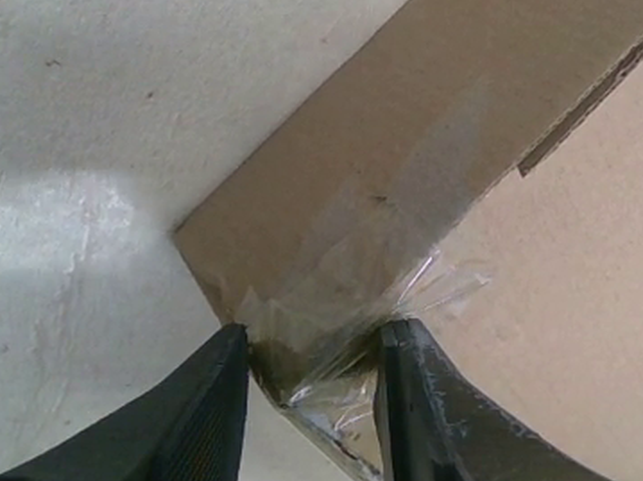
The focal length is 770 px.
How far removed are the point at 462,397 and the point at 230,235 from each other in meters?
0.08

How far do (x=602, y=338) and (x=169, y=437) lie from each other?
13.1cm

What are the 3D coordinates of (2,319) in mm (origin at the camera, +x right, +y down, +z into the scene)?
(-71, 17, 177)

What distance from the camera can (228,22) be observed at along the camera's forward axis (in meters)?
0.17

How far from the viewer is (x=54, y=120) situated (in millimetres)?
161

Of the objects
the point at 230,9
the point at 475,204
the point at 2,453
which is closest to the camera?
the point at 475,204

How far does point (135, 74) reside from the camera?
0.540ft

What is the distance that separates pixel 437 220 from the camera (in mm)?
143

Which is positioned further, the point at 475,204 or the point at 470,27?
the point at 470,27

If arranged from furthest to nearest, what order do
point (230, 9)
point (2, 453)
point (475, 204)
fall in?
point (2, 453), point (230, 9), point (475, 204)

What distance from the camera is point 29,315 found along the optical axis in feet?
0.59

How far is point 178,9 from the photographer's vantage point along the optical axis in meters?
0.16

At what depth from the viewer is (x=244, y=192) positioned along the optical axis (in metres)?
0.18

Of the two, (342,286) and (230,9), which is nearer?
(342,286)

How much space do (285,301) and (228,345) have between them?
2.2cm

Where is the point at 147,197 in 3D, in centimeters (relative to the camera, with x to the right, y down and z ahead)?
(-4.0, -1.0, 18.0)

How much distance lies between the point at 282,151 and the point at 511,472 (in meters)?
0.12

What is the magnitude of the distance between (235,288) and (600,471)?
0.13 meters

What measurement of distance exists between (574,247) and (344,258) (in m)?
0.05

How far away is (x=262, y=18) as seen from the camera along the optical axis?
173 mm

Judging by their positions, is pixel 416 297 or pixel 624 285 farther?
pixel 624 285

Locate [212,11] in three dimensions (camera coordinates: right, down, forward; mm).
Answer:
(-24, -50, 166)

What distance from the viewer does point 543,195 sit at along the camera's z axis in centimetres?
15.2
